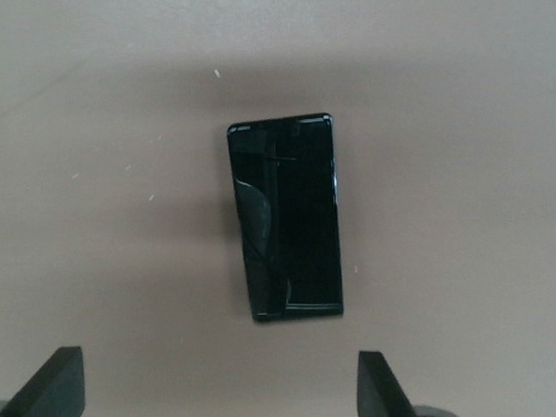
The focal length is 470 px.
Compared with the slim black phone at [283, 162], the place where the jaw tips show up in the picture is lower.
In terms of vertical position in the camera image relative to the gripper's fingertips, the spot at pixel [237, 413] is further down.
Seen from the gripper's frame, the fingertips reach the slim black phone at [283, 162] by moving 3.1 centimeters to the right, 6.1 centimeters up and 16.5 centimeters forward.
